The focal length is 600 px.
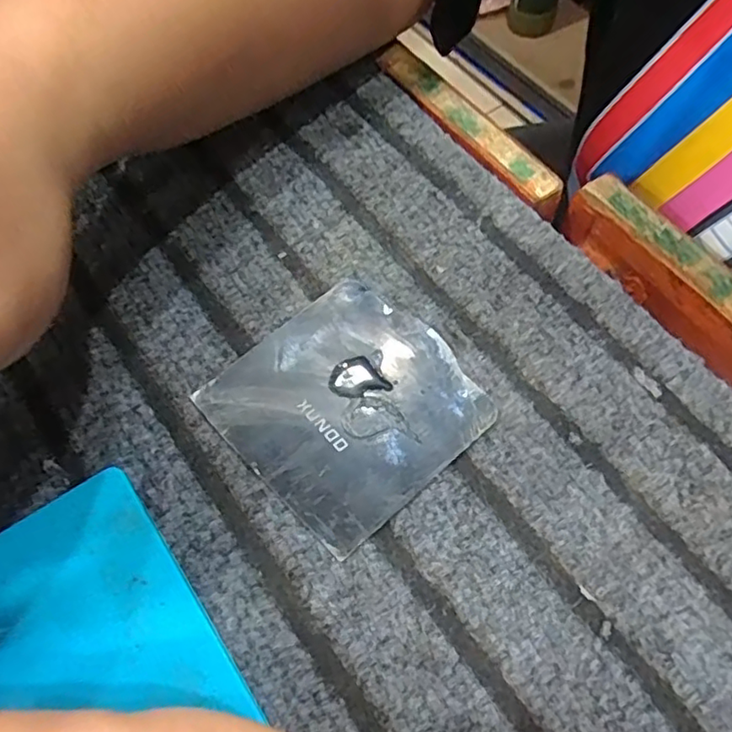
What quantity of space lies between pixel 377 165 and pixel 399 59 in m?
0.07

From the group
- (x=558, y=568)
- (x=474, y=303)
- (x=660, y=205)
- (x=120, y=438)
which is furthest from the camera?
(x=660, y=205)

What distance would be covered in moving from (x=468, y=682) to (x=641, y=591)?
59 millimetres

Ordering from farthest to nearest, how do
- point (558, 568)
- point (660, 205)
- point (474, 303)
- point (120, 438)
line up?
1. point (660, 205)
2. point (474, 303)
3. point (120, 438)
4. point (558, 568)

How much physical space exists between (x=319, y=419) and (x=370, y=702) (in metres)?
0.09

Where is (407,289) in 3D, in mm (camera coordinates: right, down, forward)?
(15, -28, 231)

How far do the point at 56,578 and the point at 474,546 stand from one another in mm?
129

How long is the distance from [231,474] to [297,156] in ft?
0.47

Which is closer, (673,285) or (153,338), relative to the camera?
(153,338)

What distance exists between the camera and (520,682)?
16.8cm

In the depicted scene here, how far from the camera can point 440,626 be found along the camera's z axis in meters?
0.17

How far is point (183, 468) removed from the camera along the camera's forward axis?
198 mm

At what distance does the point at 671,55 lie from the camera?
238mm

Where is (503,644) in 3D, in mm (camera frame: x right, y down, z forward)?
(40, 82, 172)

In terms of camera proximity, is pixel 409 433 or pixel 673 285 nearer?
pixel 409 433

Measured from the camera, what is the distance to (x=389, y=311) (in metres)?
0.23

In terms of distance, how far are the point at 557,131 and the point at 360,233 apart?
0.34 meters

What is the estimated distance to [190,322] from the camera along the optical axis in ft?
0.74

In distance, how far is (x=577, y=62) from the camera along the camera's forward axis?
131.4cm

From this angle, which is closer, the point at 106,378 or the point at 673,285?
the point at 106,378

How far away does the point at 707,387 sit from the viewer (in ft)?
0.69

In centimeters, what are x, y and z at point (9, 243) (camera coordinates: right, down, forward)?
(-8.5, -2.9, 14.4)

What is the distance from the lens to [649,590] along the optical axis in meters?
0.18
